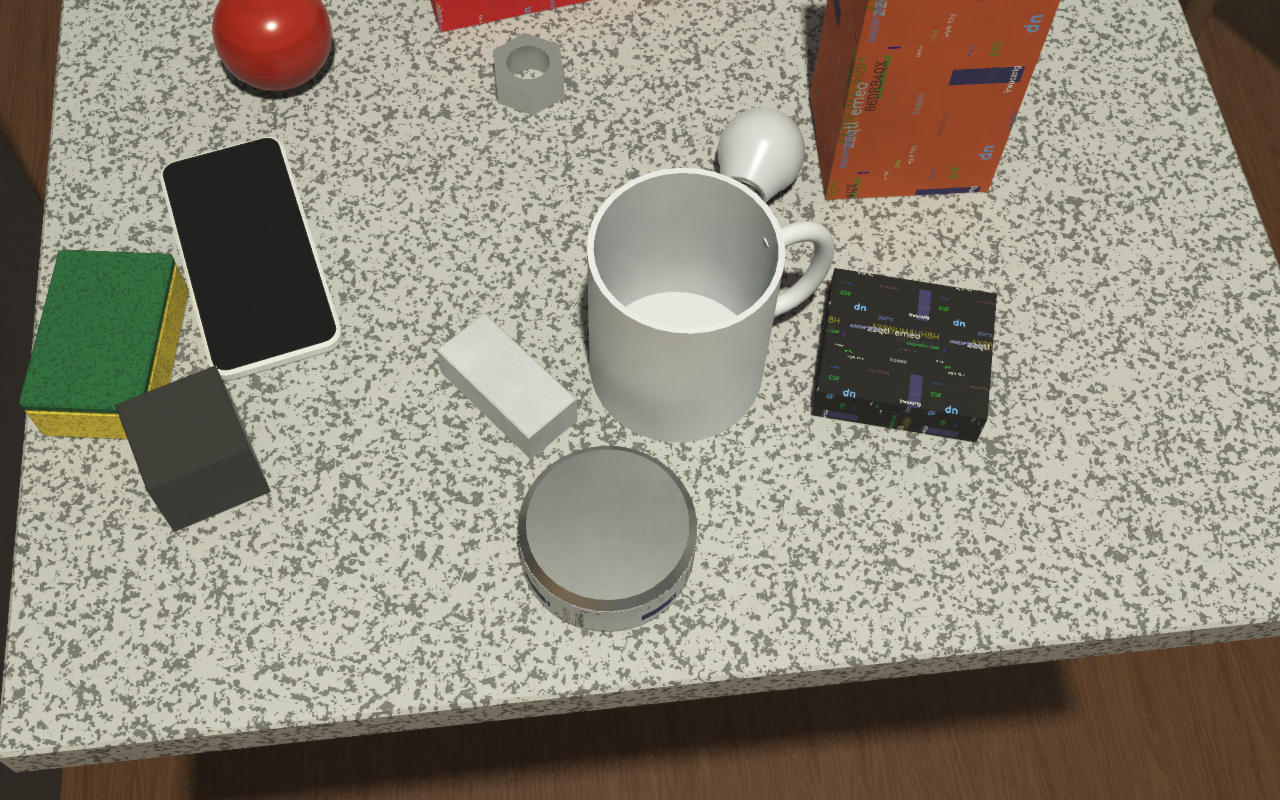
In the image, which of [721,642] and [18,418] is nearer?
[721,642]

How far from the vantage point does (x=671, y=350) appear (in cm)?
67.7

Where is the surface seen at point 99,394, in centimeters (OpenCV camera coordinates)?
(-26.4, -0.3, 72.7)

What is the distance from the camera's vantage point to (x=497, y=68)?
846mm

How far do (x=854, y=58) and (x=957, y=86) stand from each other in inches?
2.36

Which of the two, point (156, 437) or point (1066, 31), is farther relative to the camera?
point (1066, 31)

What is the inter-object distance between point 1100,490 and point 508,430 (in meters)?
0.301

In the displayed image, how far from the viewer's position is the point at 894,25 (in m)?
0.709

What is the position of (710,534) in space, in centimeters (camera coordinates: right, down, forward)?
(3.5, 6.7, 73.6)

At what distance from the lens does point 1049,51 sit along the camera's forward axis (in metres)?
0.886

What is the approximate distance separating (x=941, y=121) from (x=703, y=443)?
0.689 ft

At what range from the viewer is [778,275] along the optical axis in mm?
678

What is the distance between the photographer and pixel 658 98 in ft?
2.834

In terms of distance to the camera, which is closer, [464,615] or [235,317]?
[464,615]

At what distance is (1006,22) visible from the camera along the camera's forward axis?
71.2 centimetres

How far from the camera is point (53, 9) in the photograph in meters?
2.023

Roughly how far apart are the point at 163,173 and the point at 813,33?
15.17 inches
